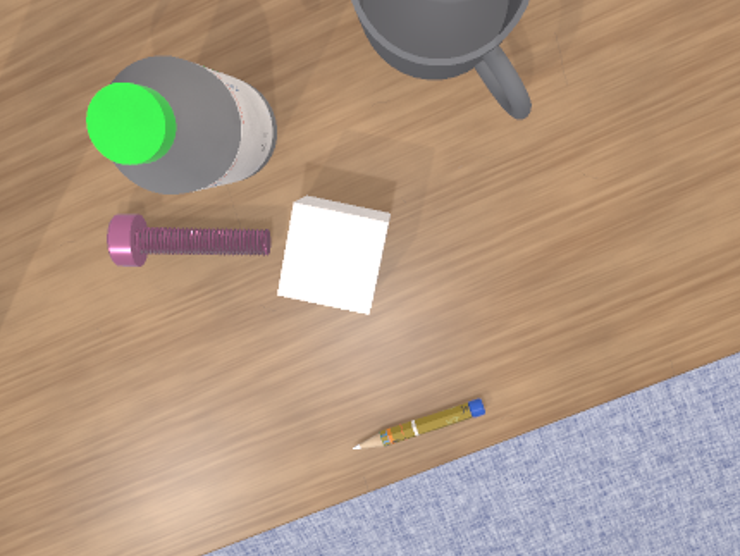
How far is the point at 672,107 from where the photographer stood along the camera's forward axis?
1.375 feet

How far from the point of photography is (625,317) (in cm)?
44.2

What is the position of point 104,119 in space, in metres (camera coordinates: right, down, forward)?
(-0.100, -0.059, 0.282)

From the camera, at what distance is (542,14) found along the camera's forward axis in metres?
0.414

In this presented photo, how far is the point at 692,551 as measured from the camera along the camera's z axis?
111.8 centimetres

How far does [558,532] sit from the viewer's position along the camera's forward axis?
1.124m

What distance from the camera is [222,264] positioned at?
0.450 m

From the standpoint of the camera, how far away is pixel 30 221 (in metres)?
0.452

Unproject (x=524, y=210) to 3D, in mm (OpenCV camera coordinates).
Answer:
(91, -39, 434)

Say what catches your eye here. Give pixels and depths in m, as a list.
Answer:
- block (333, 253): 0.393 m
- pencil (425, 424): 0.451 m
- bottle (181, 126): 0.301 m
- bolt (147, 240): 0.428 m

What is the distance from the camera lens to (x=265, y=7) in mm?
422
